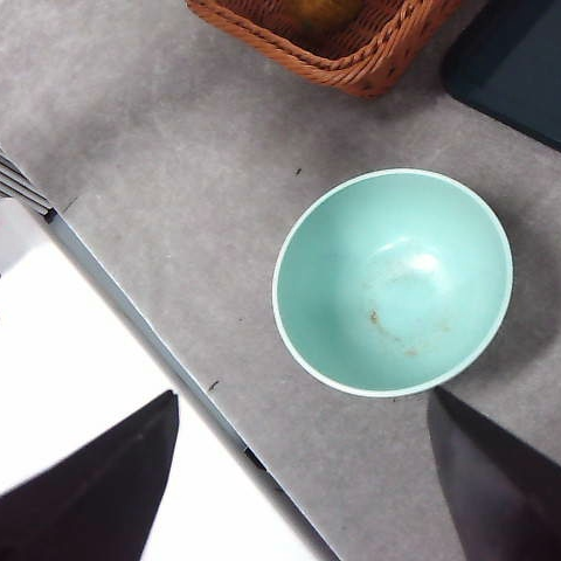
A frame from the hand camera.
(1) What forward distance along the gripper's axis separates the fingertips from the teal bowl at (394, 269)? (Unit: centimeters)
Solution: 19.2
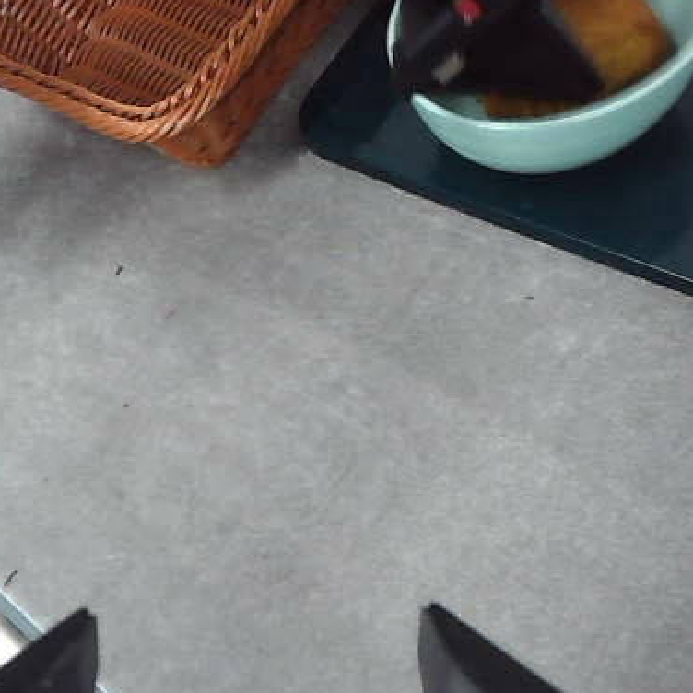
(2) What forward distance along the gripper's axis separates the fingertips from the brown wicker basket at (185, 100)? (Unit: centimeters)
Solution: 27.5
